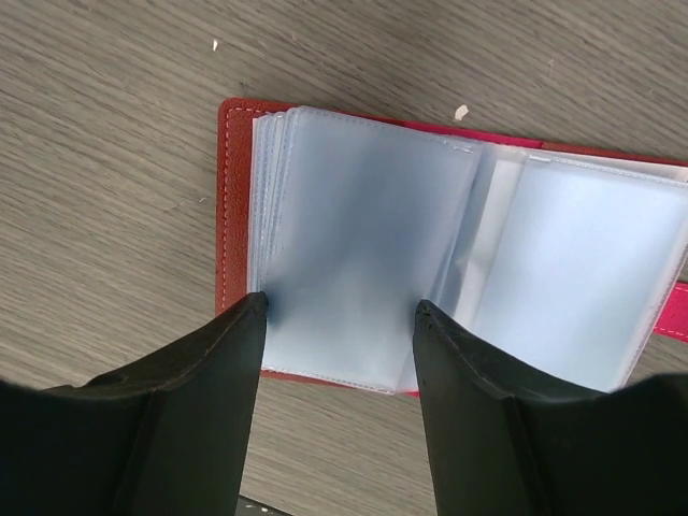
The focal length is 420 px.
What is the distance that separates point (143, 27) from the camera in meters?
0.128

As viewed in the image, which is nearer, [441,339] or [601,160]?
[441,339]

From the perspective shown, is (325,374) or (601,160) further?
(325,374)

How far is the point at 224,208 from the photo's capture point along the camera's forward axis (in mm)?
147

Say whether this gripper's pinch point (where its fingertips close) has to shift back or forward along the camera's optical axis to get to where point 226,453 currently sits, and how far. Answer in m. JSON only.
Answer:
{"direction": "back", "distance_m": 0.047}

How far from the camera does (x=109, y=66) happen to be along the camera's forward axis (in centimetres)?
13.2

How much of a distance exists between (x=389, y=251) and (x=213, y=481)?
0.277ft

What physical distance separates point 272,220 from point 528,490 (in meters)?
0.107

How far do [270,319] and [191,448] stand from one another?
79 mm

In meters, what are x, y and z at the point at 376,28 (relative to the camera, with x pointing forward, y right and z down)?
(0.127, 0.009, -0.069)

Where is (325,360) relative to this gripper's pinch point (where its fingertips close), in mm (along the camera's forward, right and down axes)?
(12, -5, 21)

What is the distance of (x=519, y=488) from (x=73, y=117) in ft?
0.528

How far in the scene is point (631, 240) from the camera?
13.8 cm

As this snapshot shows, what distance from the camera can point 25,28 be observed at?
5.09 inches

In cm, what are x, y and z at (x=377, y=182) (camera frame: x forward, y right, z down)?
(13.5, 1.0, -2.4)

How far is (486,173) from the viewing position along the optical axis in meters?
0.134

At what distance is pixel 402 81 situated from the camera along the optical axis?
0.131m

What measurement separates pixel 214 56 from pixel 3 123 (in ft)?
0.249

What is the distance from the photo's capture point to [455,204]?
0.136 m

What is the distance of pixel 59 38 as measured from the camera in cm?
13.0

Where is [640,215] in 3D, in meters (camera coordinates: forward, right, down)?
(0.135, 0.096, -0.014)

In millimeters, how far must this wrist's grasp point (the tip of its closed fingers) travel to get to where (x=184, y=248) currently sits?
60

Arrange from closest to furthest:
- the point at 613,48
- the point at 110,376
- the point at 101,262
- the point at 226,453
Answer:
the point at 110,376
the point at 226,453
the point at 613,48
the point at 101,262

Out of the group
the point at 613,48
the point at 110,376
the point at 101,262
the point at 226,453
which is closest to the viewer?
the point at 110,376

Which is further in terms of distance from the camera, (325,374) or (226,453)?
(325,374)

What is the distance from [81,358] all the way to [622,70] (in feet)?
0.728

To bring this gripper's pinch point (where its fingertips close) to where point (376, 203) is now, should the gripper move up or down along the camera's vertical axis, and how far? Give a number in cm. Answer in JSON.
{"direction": "up", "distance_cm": 3.6}
